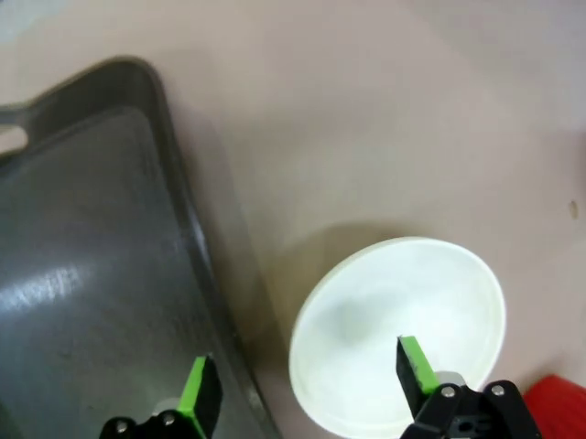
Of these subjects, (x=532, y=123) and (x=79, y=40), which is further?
(x=532, y=123)

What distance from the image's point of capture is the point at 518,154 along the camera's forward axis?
0.590 ft

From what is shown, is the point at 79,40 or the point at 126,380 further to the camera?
the point at 126,380

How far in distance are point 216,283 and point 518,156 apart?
20.6cm

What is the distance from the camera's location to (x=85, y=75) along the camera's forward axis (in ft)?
0.44

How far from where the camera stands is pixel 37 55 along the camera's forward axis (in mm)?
155

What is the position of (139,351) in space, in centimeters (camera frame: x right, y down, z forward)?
(-9.5, 7.9, 18.1)

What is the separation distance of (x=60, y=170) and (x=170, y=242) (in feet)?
0.28

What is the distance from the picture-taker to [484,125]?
0.578 ft

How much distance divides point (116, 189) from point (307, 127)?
11.1cm

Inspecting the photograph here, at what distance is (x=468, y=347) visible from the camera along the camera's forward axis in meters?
0.16

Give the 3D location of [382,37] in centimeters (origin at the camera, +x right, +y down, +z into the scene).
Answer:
(5.2, -10.8, 16.6)

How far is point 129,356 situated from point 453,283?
196 mm

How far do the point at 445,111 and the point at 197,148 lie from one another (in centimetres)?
14.4

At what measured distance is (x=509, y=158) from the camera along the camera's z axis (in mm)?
180

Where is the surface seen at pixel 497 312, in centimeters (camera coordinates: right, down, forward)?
(10.2, 4.4, 14.0)

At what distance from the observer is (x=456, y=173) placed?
180 millimetres

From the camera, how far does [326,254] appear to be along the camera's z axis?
0.18 meters

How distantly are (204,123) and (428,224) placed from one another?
0.14m

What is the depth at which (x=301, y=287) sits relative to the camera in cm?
18.4
